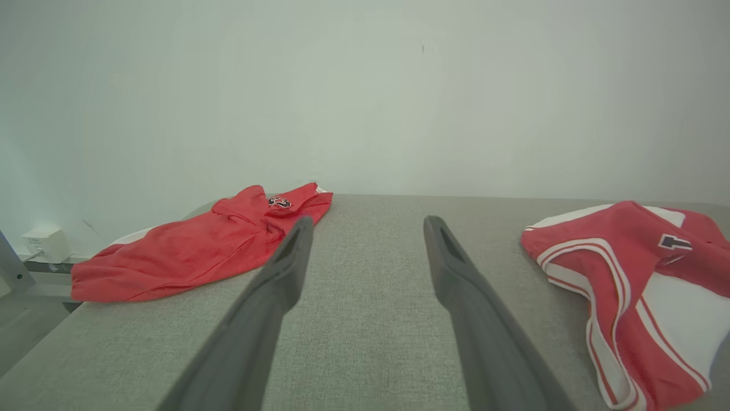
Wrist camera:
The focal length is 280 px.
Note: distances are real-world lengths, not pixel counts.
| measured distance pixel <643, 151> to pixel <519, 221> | 0.485m |
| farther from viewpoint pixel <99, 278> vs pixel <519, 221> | pixel <519, 221> |
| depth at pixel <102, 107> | 0.604m |
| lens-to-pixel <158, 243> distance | 0.307m |
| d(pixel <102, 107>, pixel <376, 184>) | 0.647m |
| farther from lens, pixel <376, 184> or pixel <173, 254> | pixel <376, 184> |
